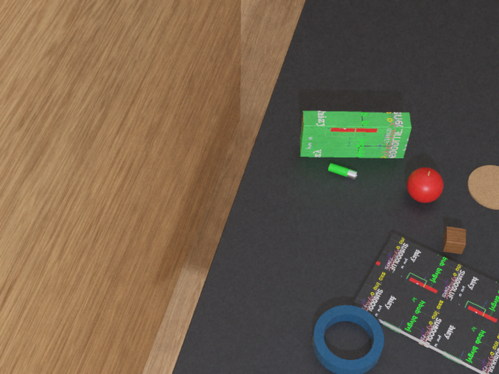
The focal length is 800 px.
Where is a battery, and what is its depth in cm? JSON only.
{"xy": [342, 171], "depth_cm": 140.2}
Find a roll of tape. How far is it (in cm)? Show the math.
Position in the image: (358, 319)
Endpoints: (313, 339), (383, 339)
Span in pixels = 383 − 313 = 70 px
Actual span ≈ 10.6 cm
Distance = focal length × actual span / span in pixels = 800 × 10.6 / 70 = 121.1 cm
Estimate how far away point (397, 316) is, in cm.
123.6
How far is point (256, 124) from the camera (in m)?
2.48
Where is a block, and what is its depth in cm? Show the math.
Position in the image: (454, 240)
Endpoints: (453, 252), (454, 227)
Span in pixels = √((454 − 453)² + (252 − 227)²) = 25 px
Actual span ≈ 4.1 cm
Distance = focal length × actual span / span in pixels = 800 × 4.1 / 25 = 131.2 cm
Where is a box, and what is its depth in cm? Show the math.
Position in the image: (355, 134)
Endpoints: (301, 133), (408, 135)
Span in pixels = √((408 − 301)² + (135 − 133)²) = 107 px
Actual span ≈ 18.7 cm
Distance = focal length × actual span / span in pixels = 800 × 18.7 / 107 = 139.8 cm
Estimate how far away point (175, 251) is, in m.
2.04
